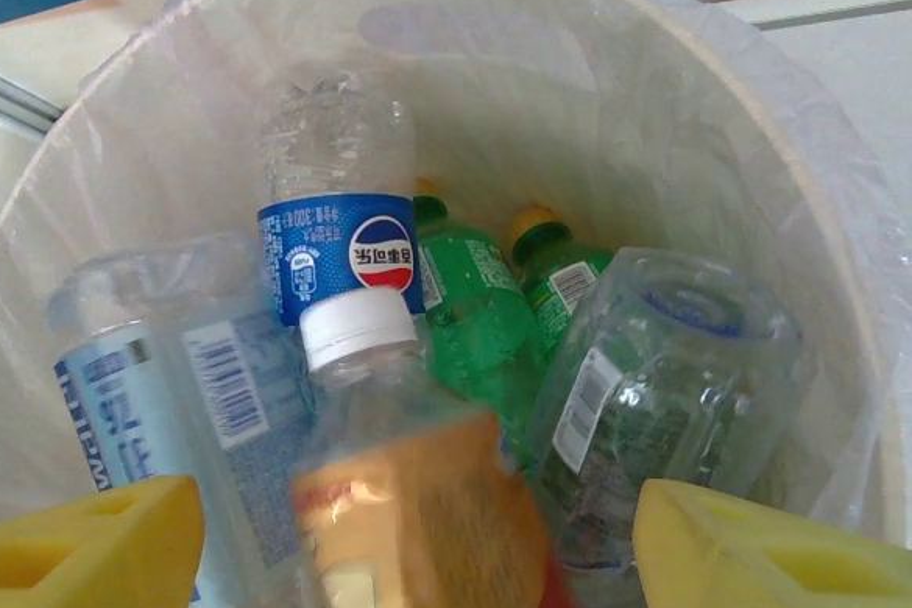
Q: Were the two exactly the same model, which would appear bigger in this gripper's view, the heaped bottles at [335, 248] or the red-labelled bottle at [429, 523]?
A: The red-labelled bottle
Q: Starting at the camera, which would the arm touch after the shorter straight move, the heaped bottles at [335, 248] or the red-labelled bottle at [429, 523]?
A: The red-labelled bottle
